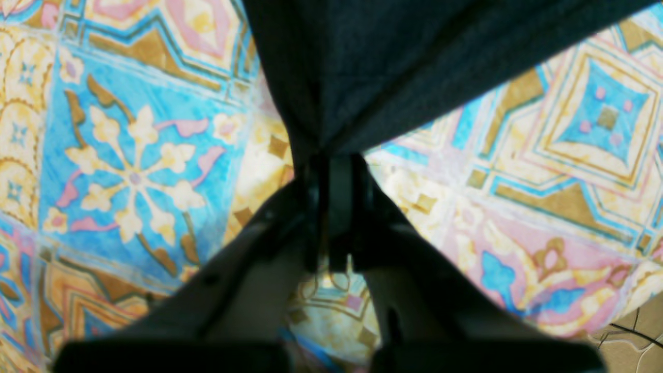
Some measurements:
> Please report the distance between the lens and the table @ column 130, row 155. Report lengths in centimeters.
12.4 cm.
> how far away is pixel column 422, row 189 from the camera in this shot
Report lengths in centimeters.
12.5 cm.
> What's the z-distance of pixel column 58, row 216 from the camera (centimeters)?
13.2 cm.
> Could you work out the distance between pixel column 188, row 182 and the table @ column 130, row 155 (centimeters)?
2.8 cm.
